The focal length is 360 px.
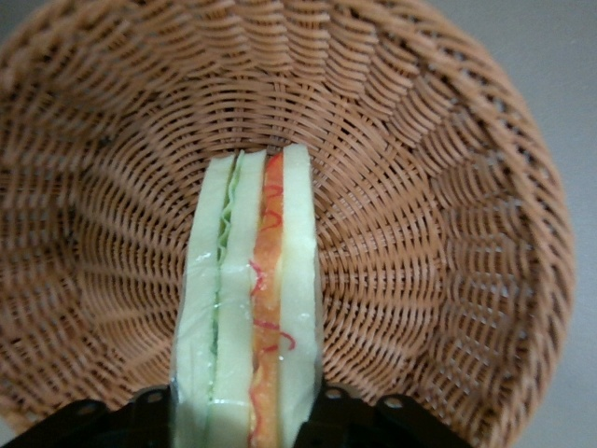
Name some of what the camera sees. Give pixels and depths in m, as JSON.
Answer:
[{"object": "sandwich", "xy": [247, 299], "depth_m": 0.132}]

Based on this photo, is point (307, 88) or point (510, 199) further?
point (307, 88)

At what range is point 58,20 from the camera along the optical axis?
151 millimetres

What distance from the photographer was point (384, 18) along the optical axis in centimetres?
14.4

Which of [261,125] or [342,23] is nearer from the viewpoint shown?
[342,23]

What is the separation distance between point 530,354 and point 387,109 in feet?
0.428

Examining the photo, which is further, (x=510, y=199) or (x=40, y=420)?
(x=40, y=420)

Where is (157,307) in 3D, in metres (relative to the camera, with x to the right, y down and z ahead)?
(-0.087, 0.048, 0.219)

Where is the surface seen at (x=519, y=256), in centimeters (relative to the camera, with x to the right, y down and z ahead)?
(9.8, 1.2, 16.1)

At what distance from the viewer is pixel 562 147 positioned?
0.630 feet

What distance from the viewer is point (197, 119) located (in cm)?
19.6

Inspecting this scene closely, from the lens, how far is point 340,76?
0.176 m

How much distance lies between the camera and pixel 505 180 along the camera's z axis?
0.503ft

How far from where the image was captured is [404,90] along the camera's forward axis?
16.5cm

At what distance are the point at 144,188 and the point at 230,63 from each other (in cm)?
8.5

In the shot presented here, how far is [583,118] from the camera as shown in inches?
7.43

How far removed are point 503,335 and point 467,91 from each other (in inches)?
4.46

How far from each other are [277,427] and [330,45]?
0.157m
